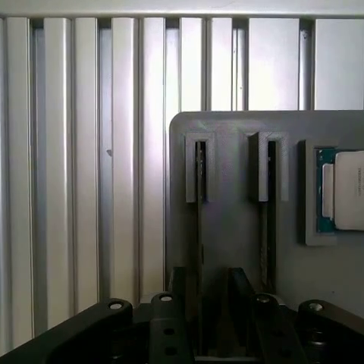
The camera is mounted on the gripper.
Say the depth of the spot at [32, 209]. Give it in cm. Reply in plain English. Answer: Somewhere near 18.3 cm.
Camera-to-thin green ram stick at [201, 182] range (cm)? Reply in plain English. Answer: Estimated at 15.2 cm.
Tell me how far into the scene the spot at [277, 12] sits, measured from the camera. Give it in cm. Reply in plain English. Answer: Looks like 17.7 cm.
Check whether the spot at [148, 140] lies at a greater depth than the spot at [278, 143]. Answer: yes
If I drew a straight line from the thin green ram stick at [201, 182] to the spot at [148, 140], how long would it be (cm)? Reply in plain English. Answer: The distance is about 4.9 cm.
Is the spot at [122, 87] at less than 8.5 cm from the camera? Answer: no
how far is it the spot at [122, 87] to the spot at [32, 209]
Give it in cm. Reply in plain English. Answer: Best guess: 9.3 cm.
